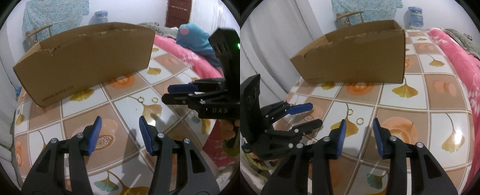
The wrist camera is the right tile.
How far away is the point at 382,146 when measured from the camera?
7.2cm

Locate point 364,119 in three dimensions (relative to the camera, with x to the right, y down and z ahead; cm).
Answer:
(1.0, 3.6, 16.4)

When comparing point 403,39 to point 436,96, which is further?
point 436,96

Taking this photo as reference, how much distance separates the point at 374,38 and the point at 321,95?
0.189 meters

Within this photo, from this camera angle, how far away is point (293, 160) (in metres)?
0.047

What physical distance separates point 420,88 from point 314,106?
0.250 m

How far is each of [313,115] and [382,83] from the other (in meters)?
0.179

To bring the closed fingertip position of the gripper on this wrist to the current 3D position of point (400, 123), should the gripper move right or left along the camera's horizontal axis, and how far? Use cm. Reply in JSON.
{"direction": "right", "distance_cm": 6.8}

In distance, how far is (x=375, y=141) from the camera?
135 millimetres

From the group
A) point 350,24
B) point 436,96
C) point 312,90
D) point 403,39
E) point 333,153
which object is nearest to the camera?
point 333,153

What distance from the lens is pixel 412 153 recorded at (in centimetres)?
6.4

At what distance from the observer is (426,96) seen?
14.7cm

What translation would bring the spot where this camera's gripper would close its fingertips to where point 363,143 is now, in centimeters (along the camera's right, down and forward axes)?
(0.6, 3.4, 0.9)

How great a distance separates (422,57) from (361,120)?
0.257 metres

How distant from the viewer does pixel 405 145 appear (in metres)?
0.070

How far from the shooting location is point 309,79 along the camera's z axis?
0.882 feet

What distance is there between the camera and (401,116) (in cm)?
14.7

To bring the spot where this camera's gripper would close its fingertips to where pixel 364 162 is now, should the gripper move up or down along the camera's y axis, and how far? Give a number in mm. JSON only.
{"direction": "down", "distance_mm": 60}

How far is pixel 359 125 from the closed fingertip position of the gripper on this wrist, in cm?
3.2

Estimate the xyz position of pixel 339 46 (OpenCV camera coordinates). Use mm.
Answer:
(-39, -104, 157)

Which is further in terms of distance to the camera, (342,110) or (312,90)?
(312,90)

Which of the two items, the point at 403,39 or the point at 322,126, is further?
the point at 322,126

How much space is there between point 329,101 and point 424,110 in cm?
20.3

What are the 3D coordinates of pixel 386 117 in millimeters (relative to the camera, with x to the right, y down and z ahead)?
(47, 31, 155)

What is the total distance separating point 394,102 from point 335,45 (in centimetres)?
15.9

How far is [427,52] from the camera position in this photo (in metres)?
0.216

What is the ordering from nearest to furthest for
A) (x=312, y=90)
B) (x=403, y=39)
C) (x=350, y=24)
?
(x=403, y=39) → (x=312, y=90) → (x=350, y=24)
